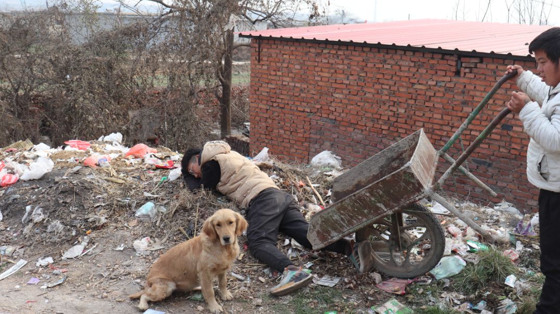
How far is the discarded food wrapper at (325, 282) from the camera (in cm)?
502.3
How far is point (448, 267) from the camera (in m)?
4.949
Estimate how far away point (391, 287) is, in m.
4.840
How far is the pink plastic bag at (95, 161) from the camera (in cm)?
738.3
